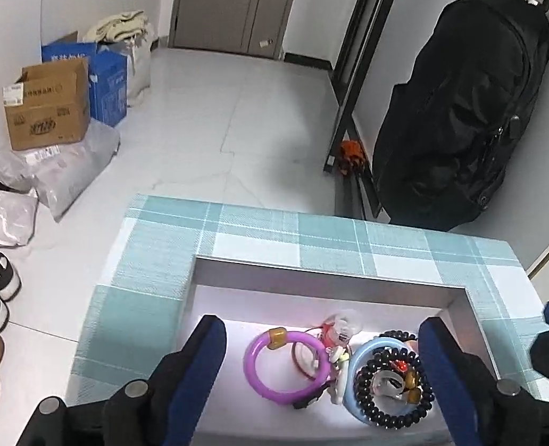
Point to a black bag, then give the depth in centimeters. Answer: (465, 106), 38.3 cm
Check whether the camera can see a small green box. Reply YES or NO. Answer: NO
Looking at this photo, what's the depth of pixel (220, 443)? Give it in centimeters. Reply in plain English. Answer: In camera coordinates, pixel (220, 443) has a depth of 12.3 cm.
For the log: distance between pixel (110, 358) and pixel (484, 94)? Give it in centimeters. Reply in plain English. Answer: The 3D distance between pixel (110, 358) and pixel (484, 94) comes to 50.2 cm.
